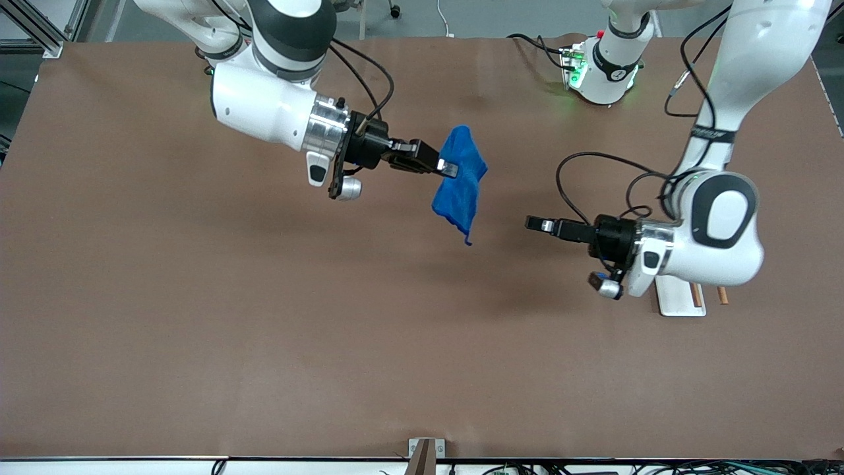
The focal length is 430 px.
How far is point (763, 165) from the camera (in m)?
1.20
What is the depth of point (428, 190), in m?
1.20
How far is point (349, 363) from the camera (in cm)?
103.7
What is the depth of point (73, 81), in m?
1.35
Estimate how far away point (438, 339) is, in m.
1.05
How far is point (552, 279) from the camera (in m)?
1.10
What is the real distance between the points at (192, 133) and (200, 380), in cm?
71.2
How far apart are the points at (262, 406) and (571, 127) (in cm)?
111.1
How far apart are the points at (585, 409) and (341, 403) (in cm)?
56.4
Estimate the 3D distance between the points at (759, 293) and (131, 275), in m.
1.61
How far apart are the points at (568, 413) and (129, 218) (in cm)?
124.6
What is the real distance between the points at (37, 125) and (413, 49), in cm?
115.8
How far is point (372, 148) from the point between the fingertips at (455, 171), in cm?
15.0
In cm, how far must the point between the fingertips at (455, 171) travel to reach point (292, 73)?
28.0
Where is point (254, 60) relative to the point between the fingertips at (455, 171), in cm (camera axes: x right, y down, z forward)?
-28.2, -13.5, -10.8
